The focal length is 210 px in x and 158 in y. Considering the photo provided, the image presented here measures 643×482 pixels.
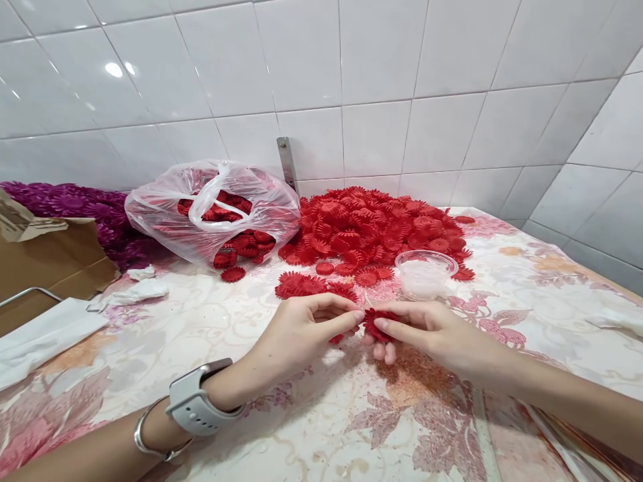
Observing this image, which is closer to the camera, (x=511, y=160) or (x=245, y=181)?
(x=245, y=181)

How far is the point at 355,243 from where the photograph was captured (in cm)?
38.6

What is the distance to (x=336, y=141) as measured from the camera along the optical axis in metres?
0.513

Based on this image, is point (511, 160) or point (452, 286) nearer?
point (452, 286)

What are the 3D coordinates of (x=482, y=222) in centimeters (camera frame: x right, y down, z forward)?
(37.8, -5.7, 50.0)

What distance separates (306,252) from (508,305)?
29.8 centimetres

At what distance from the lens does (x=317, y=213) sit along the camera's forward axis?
390mm

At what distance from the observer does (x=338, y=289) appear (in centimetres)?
30.1

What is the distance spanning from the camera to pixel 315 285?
0.295 metres

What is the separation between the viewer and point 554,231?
57.2 centimetres

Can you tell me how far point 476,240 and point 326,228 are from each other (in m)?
0.299

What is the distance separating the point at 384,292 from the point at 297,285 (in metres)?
0.126

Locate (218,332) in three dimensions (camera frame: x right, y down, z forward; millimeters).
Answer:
(-129, 152, 263)

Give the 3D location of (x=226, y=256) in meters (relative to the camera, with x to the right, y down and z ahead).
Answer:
(-0.177, 0.039, 0.392)

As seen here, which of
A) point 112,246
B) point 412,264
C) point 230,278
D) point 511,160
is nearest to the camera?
point 412,264

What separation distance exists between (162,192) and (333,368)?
1.423 feet

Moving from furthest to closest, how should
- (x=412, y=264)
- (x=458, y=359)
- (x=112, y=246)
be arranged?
(x=112, y=246)
(x=412, y=264)
(x=458, y=359)

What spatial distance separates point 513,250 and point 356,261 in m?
0.290

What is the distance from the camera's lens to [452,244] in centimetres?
37.5

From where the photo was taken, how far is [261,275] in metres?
0.363

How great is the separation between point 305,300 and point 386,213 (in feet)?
1.009

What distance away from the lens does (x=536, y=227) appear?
61.5 centimetres
